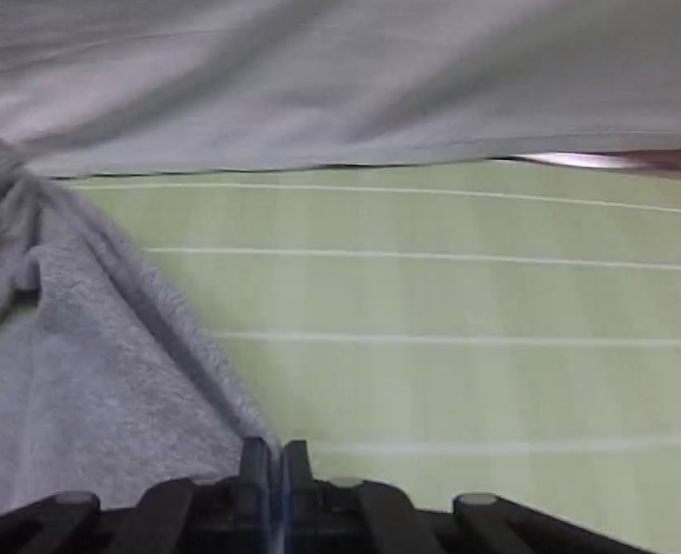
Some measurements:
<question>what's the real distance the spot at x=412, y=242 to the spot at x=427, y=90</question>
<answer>7.8 centimetres</answer>
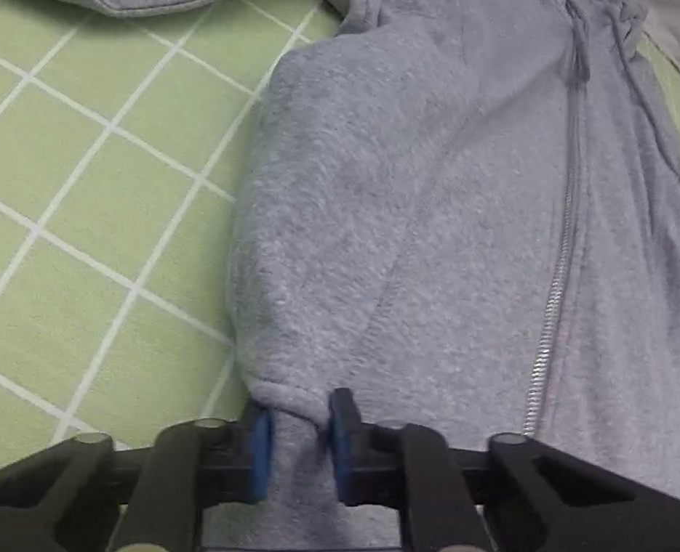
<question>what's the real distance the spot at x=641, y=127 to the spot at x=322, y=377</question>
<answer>35.0 centimetres</answer>
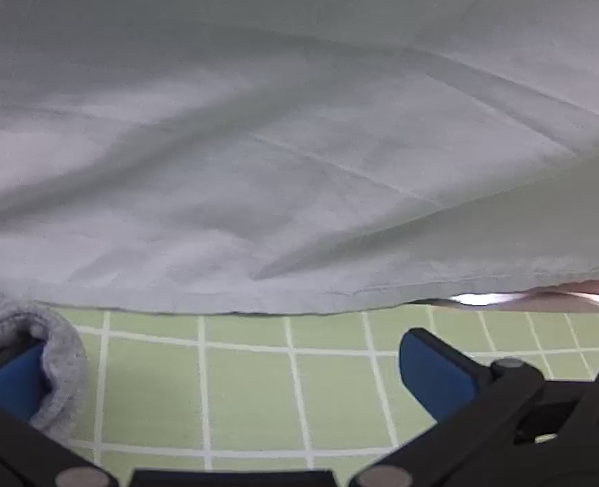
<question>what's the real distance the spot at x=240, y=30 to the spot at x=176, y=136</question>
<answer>4.9 centimetres</answer>
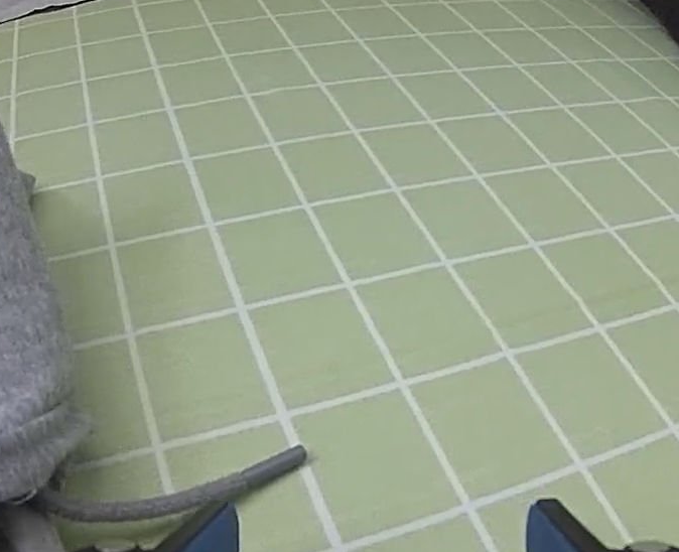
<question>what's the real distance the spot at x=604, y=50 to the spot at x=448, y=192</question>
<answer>20.1 centimetres</answer>
